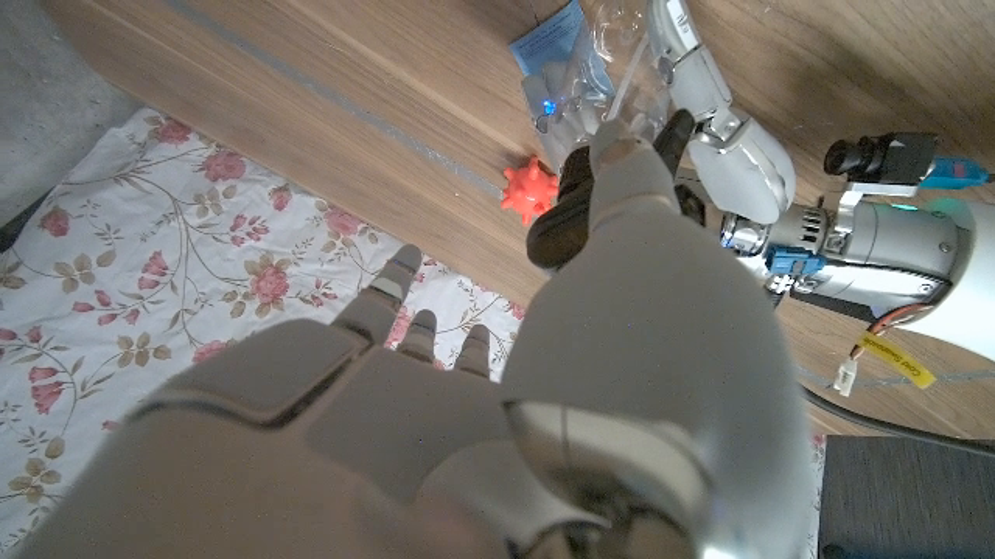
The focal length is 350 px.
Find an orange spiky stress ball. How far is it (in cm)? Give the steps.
Location: (534, 185)
Endpoints: (510, 207), (545, 172)
Span in pixels = sqrt((545 - 510)^2 + (207 - 172)^2) = 49 px
Actual span: about 5.1 cm
Distance from the camera = focal length * actual span / span in pixels = 350 * 5.1 / 49 = 36.4 cm
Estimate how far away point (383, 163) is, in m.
0.484
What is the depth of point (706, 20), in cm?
23.8
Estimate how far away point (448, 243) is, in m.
0.604
